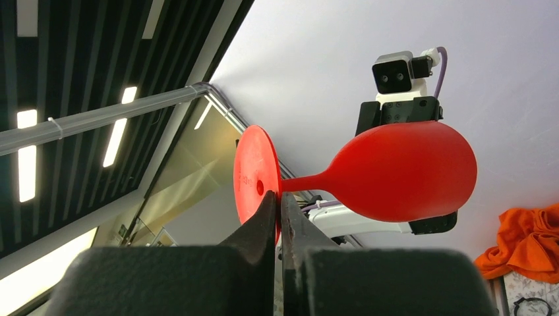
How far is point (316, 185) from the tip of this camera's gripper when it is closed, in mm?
35

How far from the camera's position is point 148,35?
2112 mm

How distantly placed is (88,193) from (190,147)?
133.0 cm

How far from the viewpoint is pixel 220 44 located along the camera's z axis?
2597 mm

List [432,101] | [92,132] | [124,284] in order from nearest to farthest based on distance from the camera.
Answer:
[124,284]
[432,101]
[92,132]

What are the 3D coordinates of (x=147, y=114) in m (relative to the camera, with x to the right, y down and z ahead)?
(-1.457, -0.506, 3.081)

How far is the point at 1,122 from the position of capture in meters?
1.778

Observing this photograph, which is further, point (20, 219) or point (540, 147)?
point (20, 219)

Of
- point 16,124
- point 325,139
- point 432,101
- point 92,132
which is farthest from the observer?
point 92,132

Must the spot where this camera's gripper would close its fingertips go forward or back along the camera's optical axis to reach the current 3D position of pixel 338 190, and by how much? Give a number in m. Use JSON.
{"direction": "forward", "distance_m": 0.029}

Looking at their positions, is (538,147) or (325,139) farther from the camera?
(325,139)

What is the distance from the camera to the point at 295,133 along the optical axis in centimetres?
87.2

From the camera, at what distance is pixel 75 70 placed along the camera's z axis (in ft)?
6.267

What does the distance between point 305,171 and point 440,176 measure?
0.737 m

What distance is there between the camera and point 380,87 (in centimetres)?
34.7

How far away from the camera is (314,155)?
0.866 meters

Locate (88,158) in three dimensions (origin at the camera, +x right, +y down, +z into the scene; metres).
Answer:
(-1.977, -0.031, 2.875)

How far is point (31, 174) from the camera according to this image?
2.382 m

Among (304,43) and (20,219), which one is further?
(20,219)

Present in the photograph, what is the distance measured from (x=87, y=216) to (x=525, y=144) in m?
4.516

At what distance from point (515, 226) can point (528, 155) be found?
0.165m

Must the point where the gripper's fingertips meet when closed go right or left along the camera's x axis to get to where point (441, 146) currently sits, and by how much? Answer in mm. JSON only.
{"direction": "right", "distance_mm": 99}

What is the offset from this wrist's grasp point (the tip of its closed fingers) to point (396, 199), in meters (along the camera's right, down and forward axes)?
(0.070, 0.005, 0.024)

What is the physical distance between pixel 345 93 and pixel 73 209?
389.6cm

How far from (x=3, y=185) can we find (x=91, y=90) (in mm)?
1149

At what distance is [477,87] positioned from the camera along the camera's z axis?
0.597m

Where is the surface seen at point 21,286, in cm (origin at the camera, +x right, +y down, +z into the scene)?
(-302.7, 144.9, 328.1)
